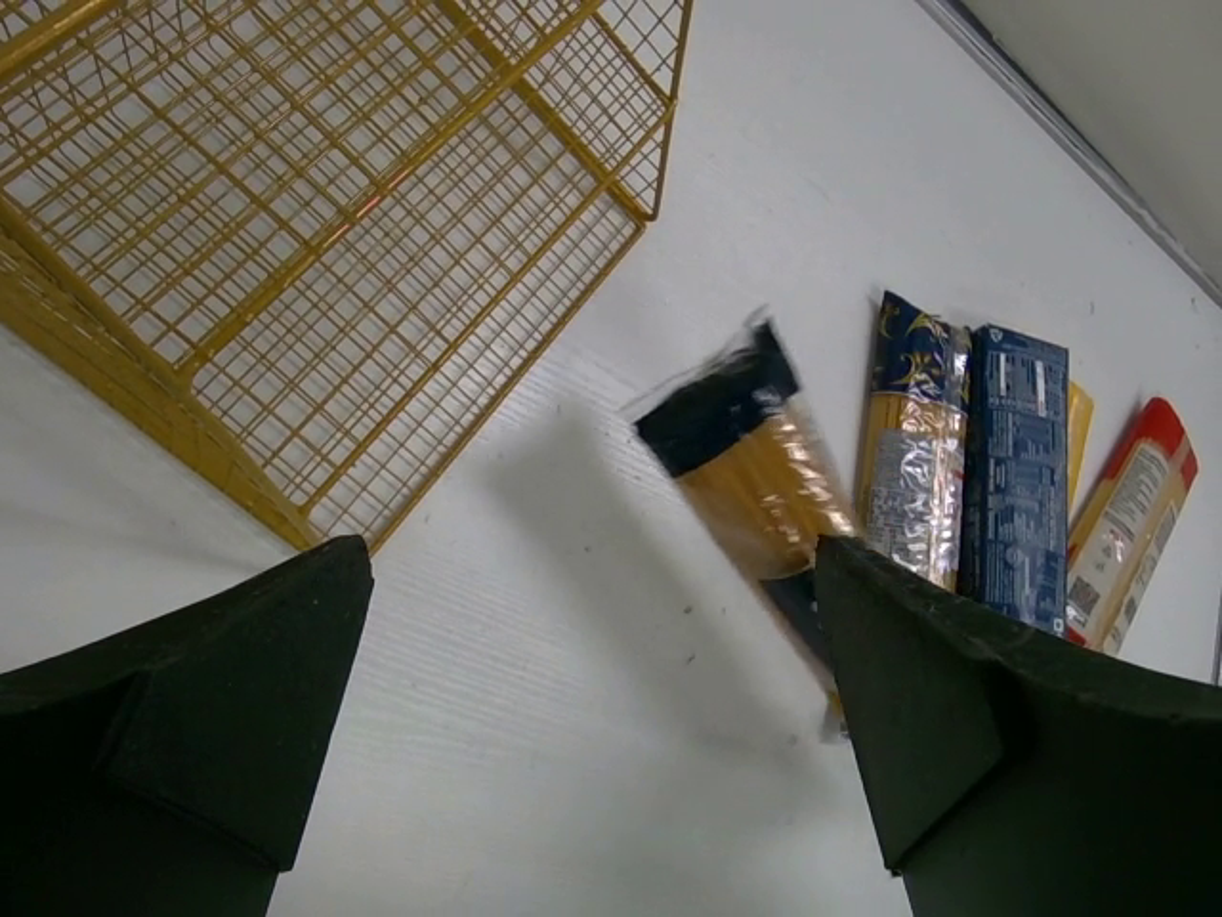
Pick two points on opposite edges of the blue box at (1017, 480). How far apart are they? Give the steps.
True span ~ 6.8 cm
Edge pixels: (967, 479), (1066, 481)
Span in pixels = sqrt((1066 - 967)**2 + (481 - 479)**2) = 99 px
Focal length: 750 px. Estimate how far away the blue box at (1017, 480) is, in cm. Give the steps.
Depth = focal length * true span / span in pixels = 750 * 6.8 / 99 = 51.5 cm
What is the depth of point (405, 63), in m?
0.367
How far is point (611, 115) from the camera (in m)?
0.422
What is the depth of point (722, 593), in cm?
42.9
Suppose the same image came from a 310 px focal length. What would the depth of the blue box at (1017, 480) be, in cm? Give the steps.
Depth = focal length * true span / span in pixels = 310 * 6.8 / 99 = 21.3 cm
